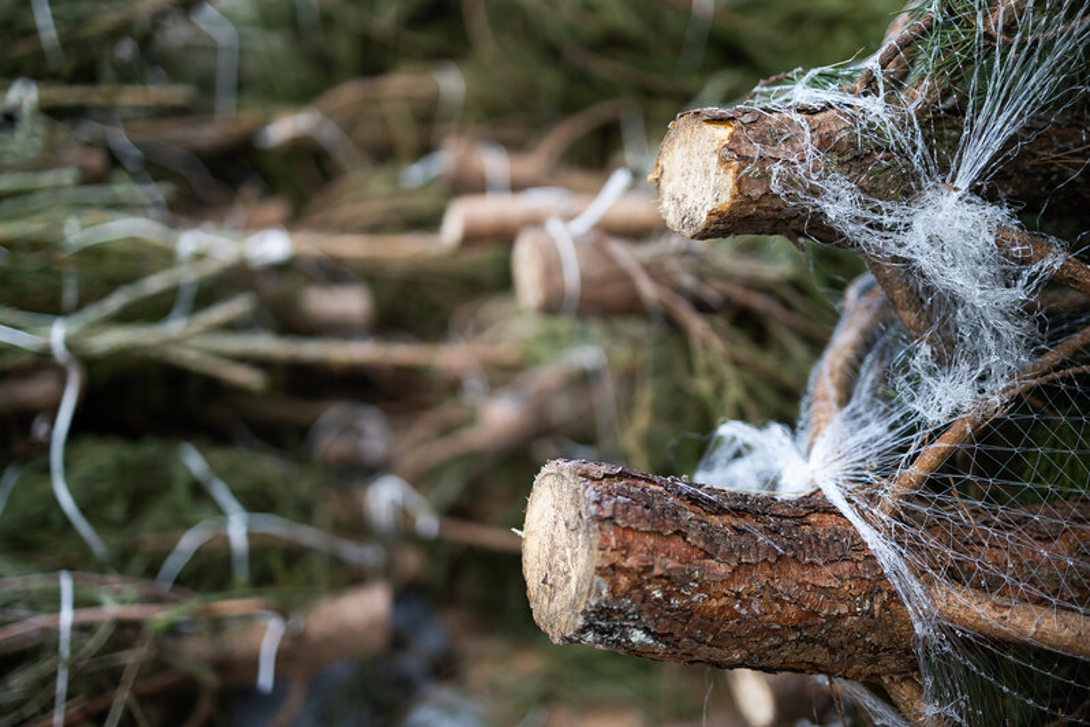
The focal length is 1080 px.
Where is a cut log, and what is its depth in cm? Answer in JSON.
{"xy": [706, 575], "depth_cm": 49.2}
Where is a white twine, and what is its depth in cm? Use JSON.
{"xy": [63, 437], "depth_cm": 94.8}
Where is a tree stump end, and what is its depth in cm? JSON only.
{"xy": [557, 552], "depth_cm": 50.2}
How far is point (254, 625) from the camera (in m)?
0.92
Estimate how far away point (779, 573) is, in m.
0.51
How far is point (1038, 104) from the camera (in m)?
0.53
